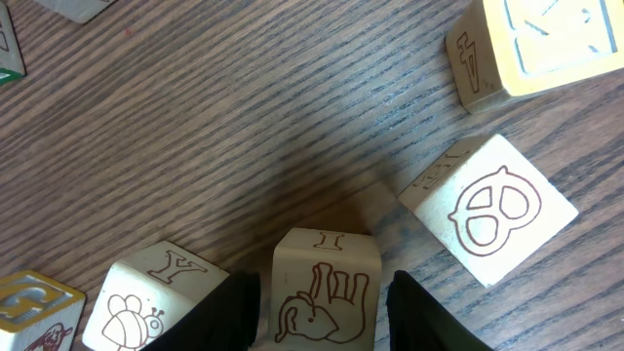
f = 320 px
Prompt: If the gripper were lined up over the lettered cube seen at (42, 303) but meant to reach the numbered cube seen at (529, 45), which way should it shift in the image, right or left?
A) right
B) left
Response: A)

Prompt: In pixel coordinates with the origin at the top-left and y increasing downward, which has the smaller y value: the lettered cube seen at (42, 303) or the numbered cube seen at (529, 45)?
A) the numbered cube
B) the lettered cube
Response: A)

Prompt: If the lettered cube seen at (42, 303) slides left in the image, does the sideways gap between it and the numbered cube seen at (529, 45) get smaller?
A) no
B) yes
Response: A)

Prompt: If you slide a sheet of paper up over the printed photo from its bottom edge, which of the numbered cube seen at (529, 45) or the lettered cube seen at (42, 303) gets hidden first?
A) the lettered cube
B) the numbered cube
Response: A)

